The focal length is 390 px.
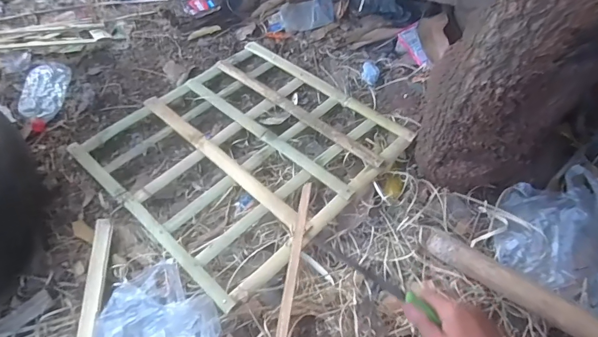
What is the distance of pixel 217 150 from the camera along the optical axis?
2.619ft

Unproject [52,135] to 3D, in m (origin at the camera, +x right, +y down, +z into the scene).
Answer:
(-0.547, -0.073, 0.858)

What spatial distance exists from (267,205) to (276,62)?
16.93 inches

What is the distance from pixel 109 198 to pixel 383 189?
54.2cm

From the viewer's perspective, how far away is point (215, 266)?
0.689m

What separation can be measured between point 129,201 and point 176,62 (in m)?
0.451

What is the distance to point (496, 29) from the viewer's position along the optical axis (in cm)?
48.1

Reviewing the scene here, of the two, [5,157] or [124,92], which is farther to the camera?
[124,92]

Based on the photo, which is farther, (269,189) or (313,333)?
(269,189)

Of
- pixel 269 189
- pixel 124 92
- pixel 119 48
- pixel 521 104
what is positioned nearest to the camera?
pixel 521 104

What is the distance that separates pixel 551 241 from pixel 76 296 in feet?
2.678

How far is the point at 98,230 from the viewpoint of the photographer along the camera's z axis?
0.696 meters

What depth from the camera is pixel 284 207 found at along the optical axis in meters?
0.713

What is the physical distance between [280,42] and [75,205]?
2.137ft

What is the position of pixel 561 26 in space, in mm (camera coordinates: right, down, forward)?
(290, -156, 426)

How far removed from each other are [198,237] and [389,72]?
0.589m

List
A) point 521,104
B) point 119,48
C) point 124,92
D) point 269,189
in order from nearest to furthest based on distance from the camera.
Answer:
point 521,104 < point 269,189 < point 124,92 < point 119,48

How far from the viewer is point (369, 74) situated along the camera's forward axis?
928 mm

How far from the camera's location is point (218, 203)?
757 mm

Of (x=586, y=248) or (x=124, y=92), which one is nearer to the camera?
(x=586, y=248)

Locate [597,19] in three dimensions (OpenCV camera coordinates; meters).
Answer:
(0.315, -0.156, 0.407)

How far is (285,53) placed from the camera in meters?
1.023

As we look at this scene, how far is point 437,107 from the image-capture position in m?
0.665
